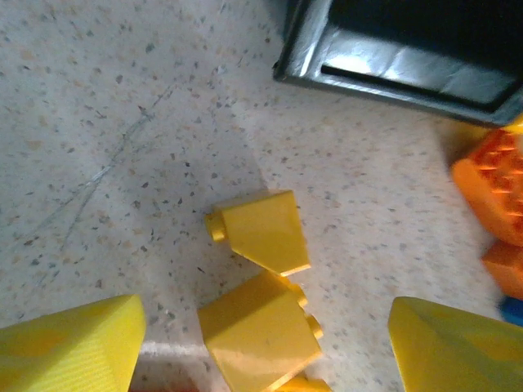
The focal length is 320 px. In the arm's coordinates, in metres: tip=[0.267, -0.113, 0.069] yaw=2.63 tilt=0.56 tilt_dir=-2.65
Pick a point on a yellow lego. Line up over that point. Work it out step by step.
Yellow lego: at (260, 330)
Going straight down, the gripper lands at: (227, 267)
Gap right in the image ≈ 0.007 m
Gap up in the image ≈ -0.018 m
Image right, in the arm's axes = (cos(yaw), sin(yaw)) = (cos(2.63), sin(2.63)) = (-0.872, 0.490)
Image up, in the arm's axes = (-sin(yaw), cos(yaw)) = (-0.490, -0.872)
Move = gap right × image right + gap up × image up = 0.007 × (-0.872, 0.490) + (-0.018) × (-0.490, -0.872) = (0.003, 0.019) m
New position = tip + move = (0.267, -0.113) + (0.003, 0.019) = (0.270, -0.094) m
Distance to move = √(0.003² + 0.019²) = 0.019 m
Lined up to begin with (within 0.02 m)? 0.019 < 0.02, so yes
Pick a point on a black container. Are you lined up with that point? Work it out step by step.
Black container: at (400, 56)
Going straight down, the gripper lands at: (227, 267)
Gap right in the image ≈ 0.060 m
Gap up in the image ≈ 0.087 m
Image right, in the arm's axes = (cos(yaw), sin(yaw)) = (cos(2.63), sin(2.63)) = (-0.872, 0.490)
Image up, in the arm's axes = (-sin(yaw), cos(yaw)) = (-0.490, -0.872)
Move = gap right × image right + gap up × image up = 0.060 × (-0.872, 0.490) + 0.087 × (-0.490, -0.872) = (-0.095, -0.046) m
New position = tip + move = (0.267, -0.113) + (-0.095, -0.046) = (0.172, -0.159) m
Distance to move = √((-0.095)² + (-0.046)²) = 0.106 m
Lined up (within 0.02 m)? 0.106 ≥ 0.02, so no
